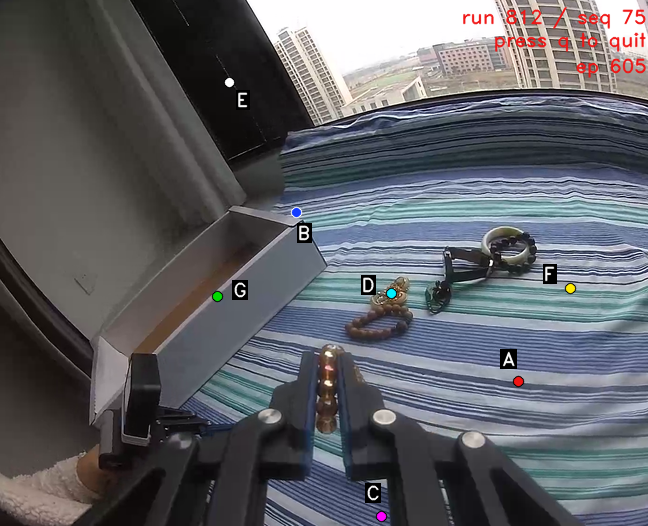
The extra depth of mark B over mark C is 56.0 centimeters.
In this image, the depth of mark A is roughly 22.6 centimeters.
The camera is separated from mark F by 26.3 centimeters.
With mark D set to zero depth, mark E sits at 47.6 centimeters.
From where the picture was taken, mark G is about 39.5 centimeters away.
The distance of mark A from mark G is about 39.7 centimeters.
